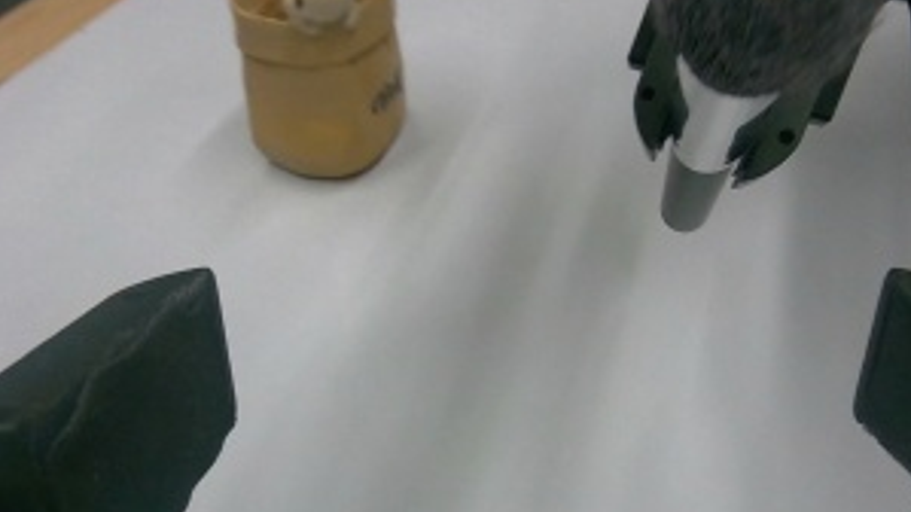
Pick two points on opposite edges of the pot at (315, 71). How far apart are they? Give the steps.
Physical size ≈ 7.0 cm
Edge pixels: (245, 73), (400, 56)
Size in pixels = √((400 − 245)² + (73 − 56)²) = 156 px
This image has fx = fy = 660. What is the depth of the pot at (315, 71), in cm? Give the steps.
Depth = focal length × physical size / size in pixels = 660 × 7.0 / 156 = 29.6 cm
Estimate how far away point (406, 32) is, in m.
0.414
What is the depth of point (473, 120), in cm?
35.9
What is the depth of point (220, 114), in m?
0.364
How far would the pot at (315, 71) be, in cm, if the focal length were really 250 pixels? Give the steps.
Depth = focal length × physical size / size in pixels = 250 × 7.0 / 156 = 11.2 cm
